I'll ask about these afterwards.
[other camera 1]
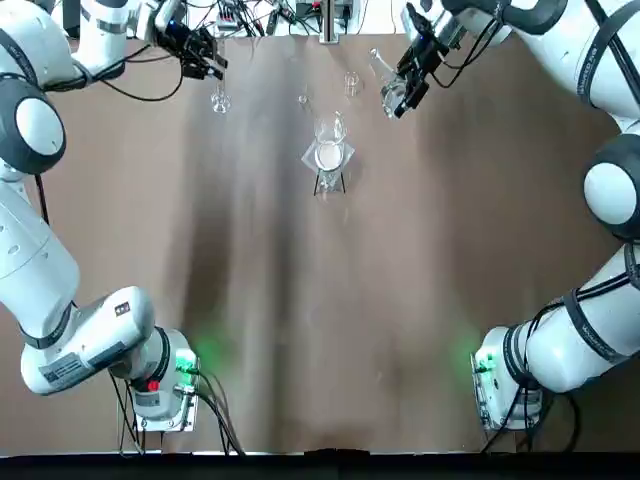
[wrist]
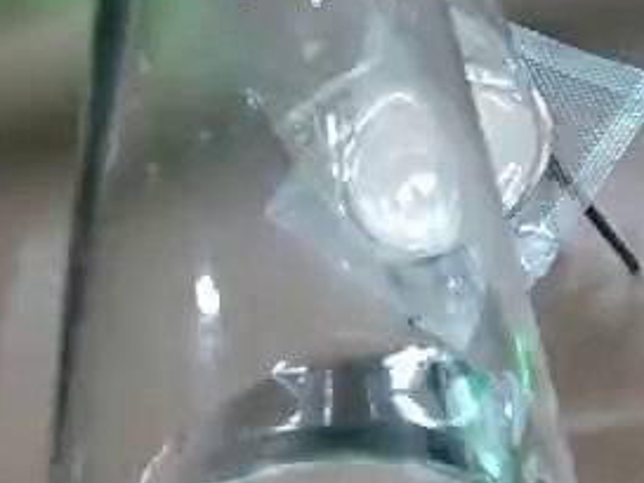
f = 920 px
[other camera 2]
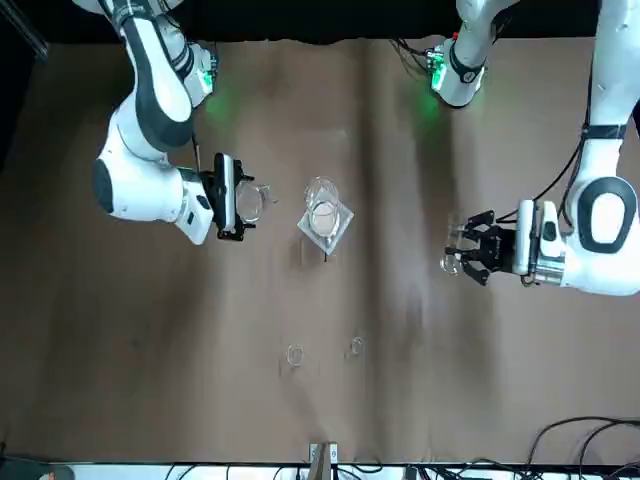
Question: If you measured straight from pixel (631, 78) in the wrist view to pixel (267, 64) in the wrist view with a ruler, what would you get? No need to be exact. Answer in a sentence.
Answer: The estimated distance from pixel (267, 64) in the wrist view to pixel (631, 78) in the wrist view is 139 mm.

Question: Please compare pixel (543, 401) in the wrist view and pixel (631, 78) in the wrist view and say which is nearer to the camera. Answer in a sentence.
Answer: Checking pixel (543, 401) in the wrist view against pixel (631, 78) in the wrist view, the one with less depth is pixel (631, 78) in the wrist view.

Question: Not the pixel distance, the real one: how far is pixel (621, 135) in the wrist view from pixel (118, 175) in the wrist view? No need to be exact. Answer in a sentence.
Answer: In the real scene, pixel (621, 135) in the wrist view and pixel (118, 175) in the wrist view are separated by 219 mm, point to point.

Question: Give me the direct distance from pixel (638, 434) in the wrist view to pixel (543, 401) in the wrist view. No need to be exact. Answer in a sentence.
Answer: In the real scene, pixel (638, 434) in the wrist view and pixel (543, 401) in the wrist view are separated by 46 mm, point to point.

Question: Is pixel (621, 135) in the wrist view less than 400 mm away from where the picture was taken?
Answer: yes

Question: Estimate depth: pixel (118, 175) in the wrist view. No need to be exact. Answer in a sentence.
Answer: Seen from the camera, pixel (118, 175) in the wrist view lies at a depth of 418 mm.

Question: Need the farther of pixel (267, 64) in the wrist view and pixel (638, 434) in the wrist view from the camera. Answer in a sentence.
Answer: Checking pixel (267, 64) in the wrist view against pixel (638, 434) in the wrist view, the farther from the camera turns out to be pixel (638, 434) in the wrist view.

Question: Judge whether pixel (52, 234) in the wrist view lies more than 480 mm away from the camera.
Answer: yes

